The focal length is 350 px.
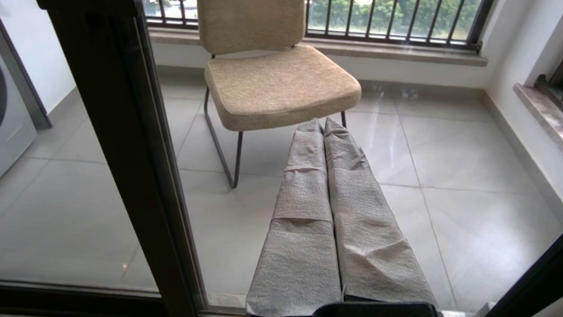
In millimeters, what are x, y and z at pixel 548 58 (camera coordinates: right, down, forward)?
(1332, -499, 1699)

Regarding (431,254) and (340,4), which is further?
(340,4)

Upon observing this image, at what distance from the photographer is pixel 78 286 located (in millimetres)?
1190

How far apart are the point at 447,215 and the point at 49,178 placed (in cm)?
176.8

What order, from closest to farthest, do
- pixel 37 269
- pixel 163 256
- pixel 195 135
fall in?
pixel 163 256
pixel 37 269
pixel 195 135

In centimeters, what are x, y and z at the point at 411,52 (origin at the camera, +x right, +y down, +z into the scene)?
(77.6, -62.5, 205.9)

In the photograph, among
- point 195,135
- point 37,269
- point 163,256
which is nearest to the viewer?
point 163,256

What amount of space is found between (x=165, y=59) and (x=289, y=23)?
35.43 inches

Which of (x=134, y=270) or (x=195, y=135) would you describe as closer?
(x=134, y=270)

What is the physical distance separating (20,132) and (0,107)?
0.616 ft

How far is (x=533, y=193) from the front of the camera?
1594 millimetres

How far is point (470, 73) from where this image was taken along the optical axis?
2.08 meters

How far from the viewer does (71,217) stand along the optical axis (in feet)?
4.76

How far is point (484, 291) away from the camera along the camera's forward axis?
1.27 metres

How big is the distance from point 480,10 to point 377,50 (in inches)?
24.36

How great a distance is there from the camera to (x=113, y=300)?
3.767 feet

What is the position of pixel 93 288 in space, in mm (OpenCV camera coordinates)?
(-615, 428, 1178)

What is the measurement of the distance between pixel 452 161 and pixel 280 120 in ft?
3.08

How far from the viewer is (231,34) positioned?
65.65 inches

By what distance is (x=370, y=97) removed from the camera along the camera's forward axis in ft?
6.86

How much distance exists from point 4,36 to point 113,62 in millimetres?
1435

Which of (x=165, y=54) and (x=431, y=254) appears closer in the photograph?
(x=431, y=254)

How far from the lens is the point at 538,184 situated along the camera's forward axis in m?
1.61
